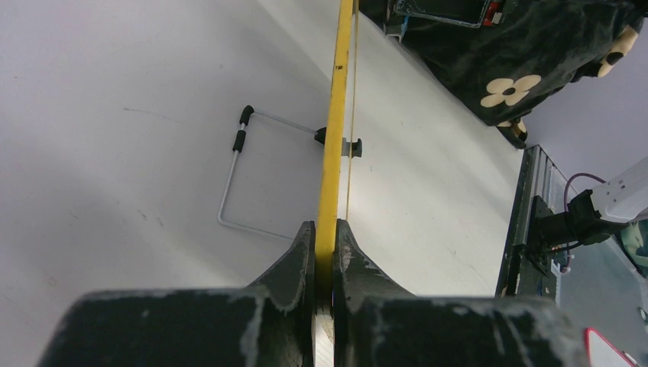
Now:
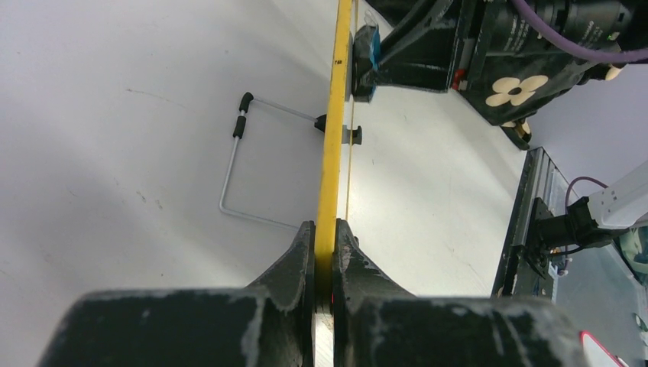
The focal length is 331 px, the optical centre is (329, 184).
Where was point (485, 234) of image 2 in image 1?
[486, 235]
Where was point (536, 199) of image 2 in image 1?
[535, 197]
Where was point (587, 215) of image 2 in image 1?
[588, 208]
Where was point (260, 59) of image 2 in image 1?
[255, 71]
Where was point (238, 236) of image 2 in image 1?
[239, 249]
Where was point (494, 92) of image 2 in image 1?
[489, 93]
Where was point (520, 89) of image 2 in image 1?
[514, 89]
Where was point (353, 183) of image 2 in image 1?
[353, 189]
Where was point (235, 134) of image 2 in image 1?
[235, 148]
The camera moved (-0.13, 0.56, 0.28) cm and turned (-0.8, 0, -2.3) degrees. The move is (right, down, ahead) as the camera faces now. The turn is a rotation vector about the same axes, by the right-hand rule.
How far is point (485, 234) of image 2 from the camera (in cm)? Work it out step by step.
In image 1: (486, 235)
Lens distortion: small
Without the rotation = (486, 235) rotated by (0.8, 0, 2.3) degrees = (484, 237)
Shift in y = 237 - 234 = 3 px, too small to triangulate
Estimated depth: about 60.1 cm
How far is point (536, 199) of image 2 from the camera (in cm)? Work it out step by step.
In image 1: (535, 197)
Lens distortion: small
Without the rotation = (535, 197) rotated by (0.8, 0, 2.3) degrees = (534, 201)
Shift in x = 534 - 536 = -2 px, too small to triangulate
Estimated depth: about 74.9 cm
